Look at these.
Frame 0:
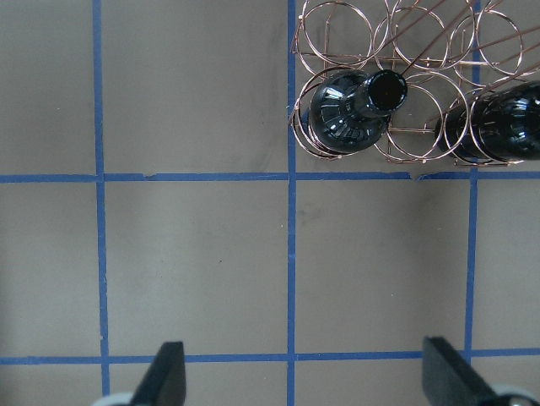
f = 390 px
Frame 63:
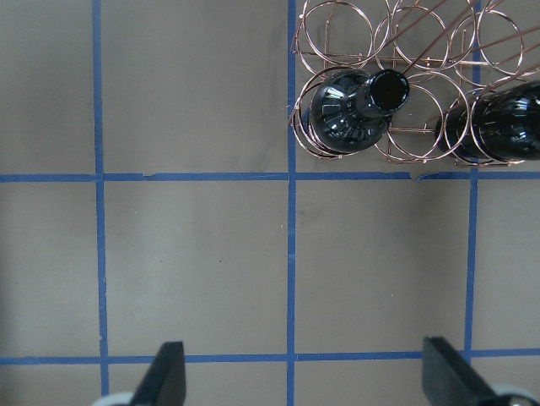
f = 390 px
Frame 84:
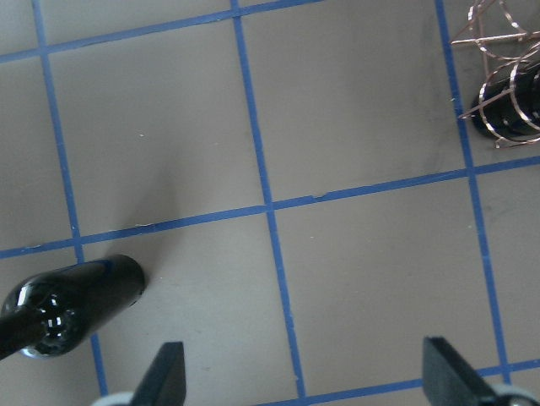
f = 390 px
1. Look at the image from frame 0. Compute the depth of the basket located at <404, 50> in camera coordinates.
49.7 centimetres
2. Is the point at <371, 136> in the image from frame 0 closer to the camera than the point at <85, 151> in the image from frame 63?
yes
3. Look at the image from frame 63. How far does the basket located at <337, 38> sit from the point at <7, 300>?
54.1 centimetres
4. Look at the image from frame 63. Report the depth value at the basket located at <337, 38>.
49.2 centimetres
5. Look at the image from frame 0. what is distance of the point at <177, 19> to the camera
48.6 centimetres
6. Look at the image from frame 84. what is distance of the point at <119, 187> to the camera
46.9 centimetres
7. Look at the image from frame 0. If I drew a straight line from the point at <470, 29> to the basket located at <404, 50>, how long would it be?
8.9 centimetres
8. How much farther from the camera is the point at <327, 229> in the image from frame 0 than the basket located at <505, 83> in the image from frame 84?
8.8 centimetres
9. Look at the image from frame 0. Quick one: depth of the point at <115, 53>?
48.6 centimetres
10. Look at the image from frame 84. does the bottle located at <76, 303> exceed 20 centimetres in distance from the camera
yes
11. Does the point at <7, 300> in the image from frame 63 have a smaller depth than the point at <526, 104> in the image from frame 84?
no
